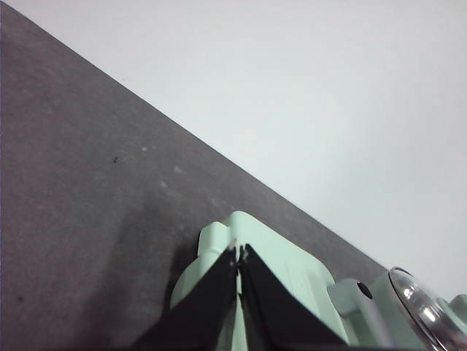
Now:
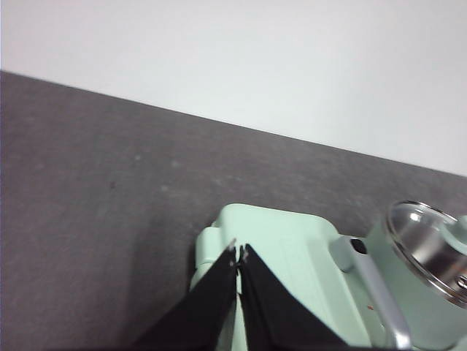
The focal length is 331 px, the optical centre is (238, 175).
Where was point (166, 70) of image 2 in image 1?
[195, 88]
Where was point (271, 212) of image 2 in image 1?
[277, 234]
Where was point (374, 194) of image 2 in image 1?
[348, 274]
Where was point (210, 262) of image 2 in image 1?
[216, 252]
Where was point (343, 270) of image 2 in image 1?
[342, 316]
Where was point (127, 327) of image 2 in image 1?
[97, 298]
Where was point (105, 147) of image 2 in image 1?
[116, 126]
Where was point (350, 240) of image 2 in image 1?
[356, 282]
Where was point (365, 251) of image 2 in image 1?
[371, 297]
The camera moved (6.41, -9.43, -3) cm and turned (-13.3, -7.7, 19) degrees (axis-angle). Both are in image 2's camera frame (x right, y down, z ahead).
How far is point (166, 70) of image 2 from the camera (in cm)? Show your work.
Same point in image 1: (195, 88)
Lens distortion: small
Corrected for the turn = (195, 88) rotated by (13.3, 7.7, -19) degrees = (196, 16)
Disparity in y = 16 − 70 = -54 px
Pixels from centre = 16 − 175 = -159 px
Depth = (focal length × move down − pixels from centre × move ahead) ÷ disparity = (331 × (-9.43) − (-159) × (-3)) ÷ (-54) = (-3121.33 − 477) ÷ (-54) = -3598.33 ÷ (-54) = 66.6 cm
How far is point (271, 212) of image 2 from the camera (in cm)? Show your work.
Same point in image 1: (277, 234)
Lens distortion: small
Corrected for the turn = (277, 234) rotated by (13.3, 7.7, -19) degrees = (327, 135)
Disparity in y = 135 − 212 = -77 px
Pixels from centre = 135 − 175 = -40 px
Depth = (focal length × move down − pixels from centre × move ahead) ÷ disparity = (331 × (-9.43) − (-40) × (-3)) ÷ (-77) = (-3121.33 − 120) ÷ (-77) = -3241.33 ÷ (-77) = 42.1 cm
